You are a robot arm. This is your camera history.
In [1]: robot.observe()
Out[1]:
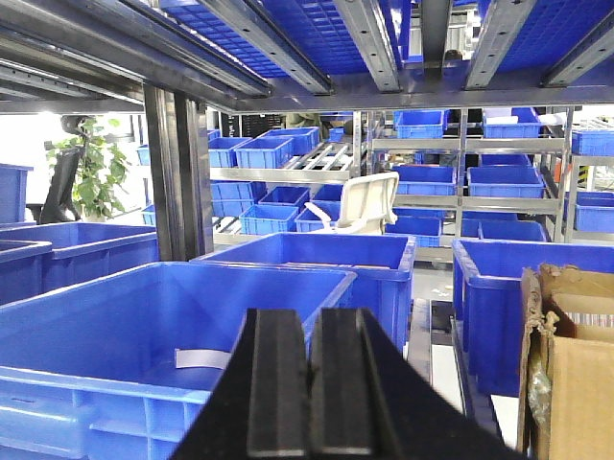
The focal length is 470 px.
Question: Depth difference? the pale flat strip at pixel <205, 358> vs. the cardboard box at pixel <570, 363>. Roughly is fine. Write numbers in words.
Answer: thirty-nine centimetres

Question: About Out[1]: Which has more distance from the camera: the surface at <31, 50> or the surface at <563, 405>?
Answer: the surface at <31, 50>

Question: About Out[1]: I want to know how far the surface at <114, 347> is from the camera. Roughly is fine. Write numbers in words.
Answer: sixty-four centimetres

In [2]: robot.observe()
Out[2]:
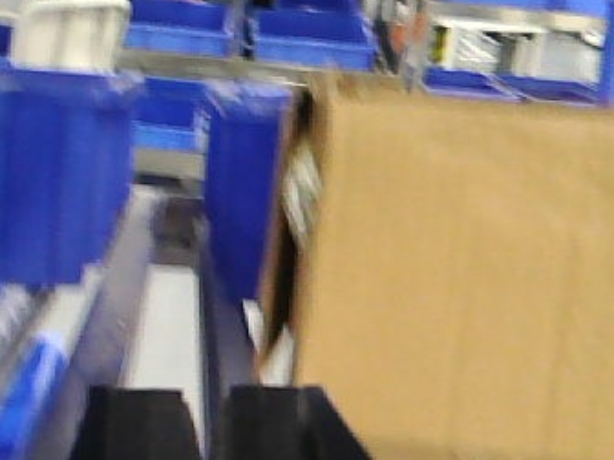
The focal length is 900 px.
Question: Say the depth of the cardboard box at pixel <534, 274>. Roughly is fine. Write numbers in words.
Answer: forty centimetres

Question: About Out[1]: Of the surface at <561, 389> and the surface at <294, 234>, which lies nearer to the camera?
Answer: the surface at <561, 389>

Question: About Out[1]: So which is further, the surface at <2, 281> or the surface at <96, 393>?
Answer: the surface at <2, 281>

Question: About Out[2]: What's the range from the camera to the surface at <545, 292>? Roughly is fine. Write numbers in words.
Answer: forty centimetres

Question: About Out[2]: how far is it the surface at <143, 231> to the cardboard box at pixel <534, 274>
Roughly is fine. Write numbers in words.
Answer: fifty-eight centimetres

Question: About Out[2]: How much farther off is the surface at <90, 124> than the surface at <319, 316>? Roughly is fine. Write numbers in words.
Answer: twenty-nine centimetres

